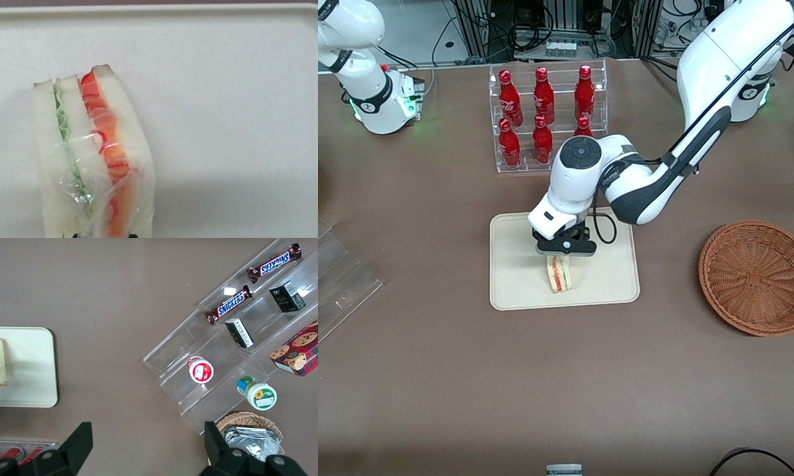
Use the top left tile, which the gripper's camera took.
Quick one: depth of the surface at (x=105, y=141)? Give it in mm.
I'd say 183 millimetres.
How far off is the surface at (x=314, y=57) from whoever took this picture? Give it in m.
It's 0.266 metres away.
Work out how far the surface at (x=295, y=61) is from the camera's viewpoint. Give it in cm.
Roughly 26.3 centimetres from the viewpoint.
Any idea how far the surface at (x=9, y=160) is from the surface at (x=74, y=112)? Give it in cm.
Around 6.2 centimetres, point to point.
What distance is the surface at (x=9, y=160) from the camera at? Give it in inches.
That's 8.9 inches.
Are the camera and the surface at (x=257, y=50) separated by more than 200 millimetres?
Yes
